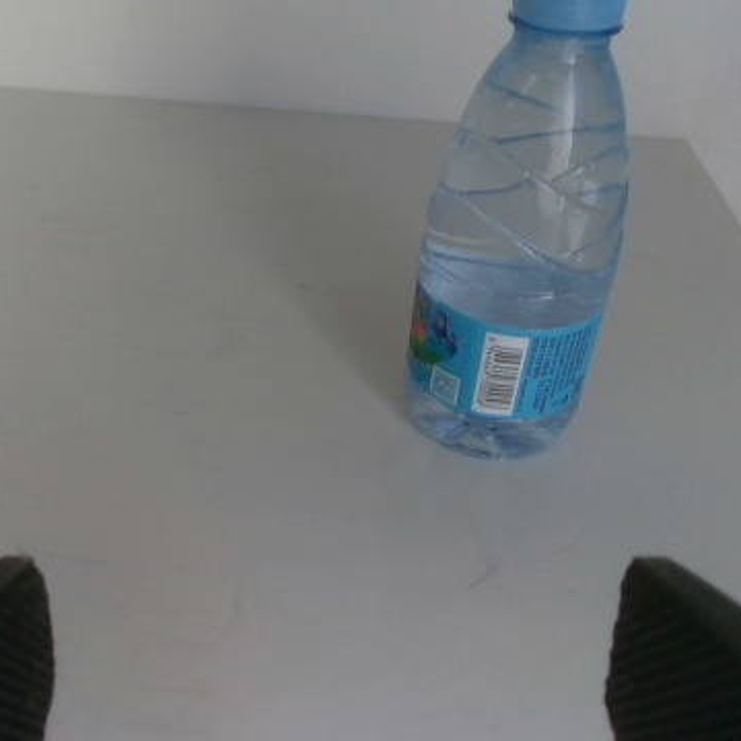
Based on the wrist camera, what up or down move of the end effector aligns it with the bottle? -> Up by 24 mm.
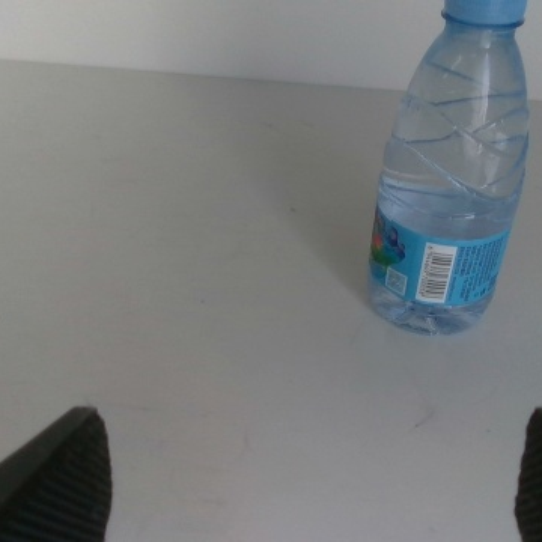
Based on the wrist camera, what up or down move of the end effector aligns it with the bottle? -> Up by 22 mm.
